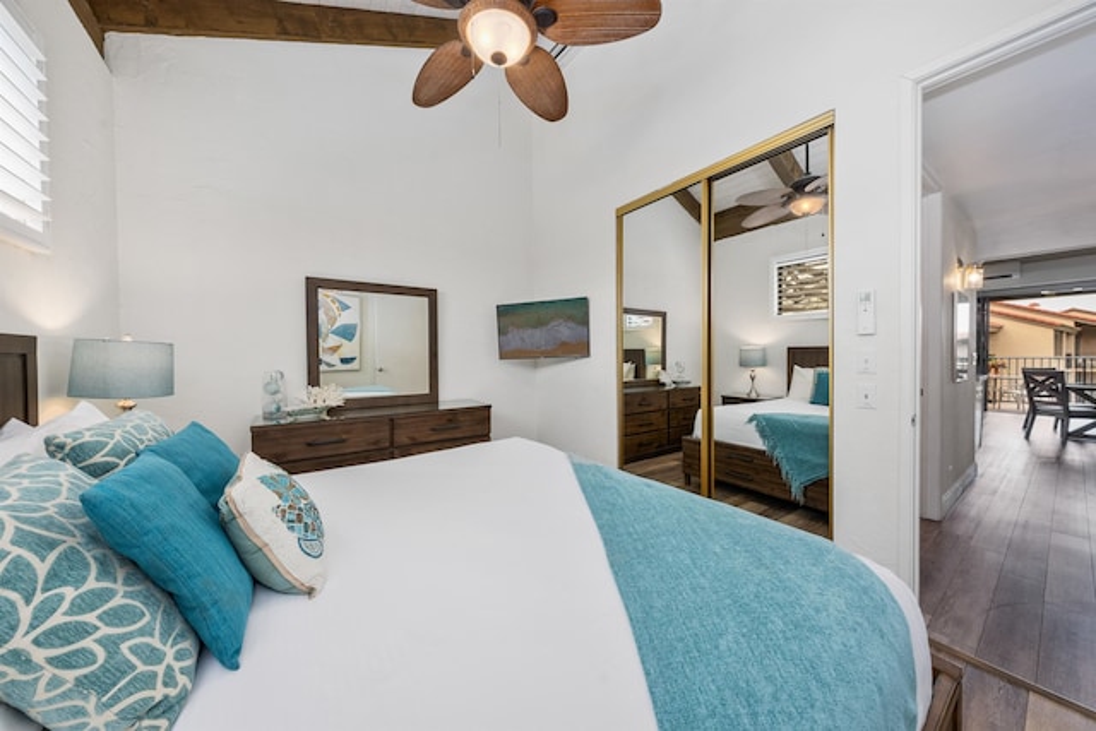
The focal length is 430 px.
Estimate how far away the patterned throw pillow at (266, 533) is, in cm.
90.3
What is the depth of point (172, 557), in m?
0.704
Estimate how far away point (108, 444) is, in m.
1.040
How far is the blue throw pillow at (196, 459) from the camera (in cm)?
112.1
